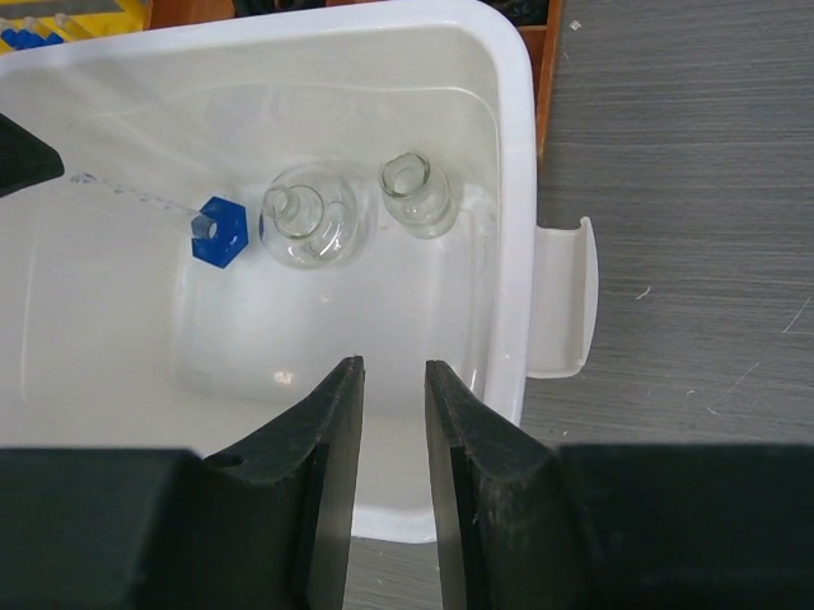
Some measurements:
Relative to the camera, the white tub at x=134, y=343 sits at a depth of 0.401 meters.
The side of the gripper that the white tub at x=134, y=343 is on is the left.
